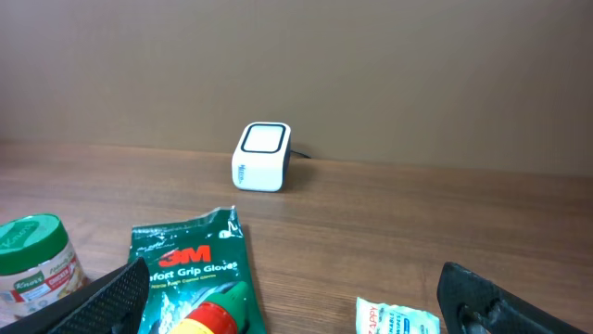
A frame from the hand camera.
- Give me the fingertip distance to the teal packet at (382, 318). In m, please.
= 0.197
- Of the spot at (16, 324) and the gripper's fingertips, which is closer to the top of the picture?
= the gripper's fingertips
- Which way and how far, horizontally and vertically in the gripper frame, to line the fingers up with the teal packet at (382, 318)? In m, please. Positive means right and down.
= (0.074, 0.150)
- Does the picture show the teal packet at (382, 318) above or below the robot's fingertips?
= below
